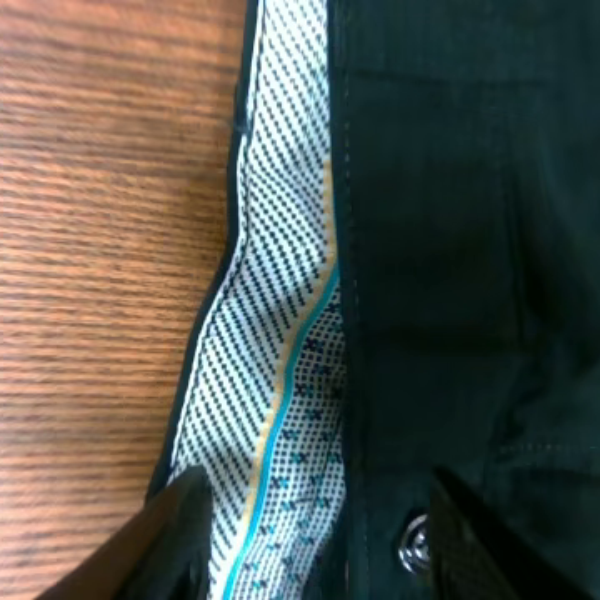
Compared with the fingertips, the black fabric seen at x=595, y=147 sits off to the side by 7 centimeters right.
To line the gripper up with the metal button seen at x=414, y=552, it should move 2 centimeters right and 4 centimeters down.
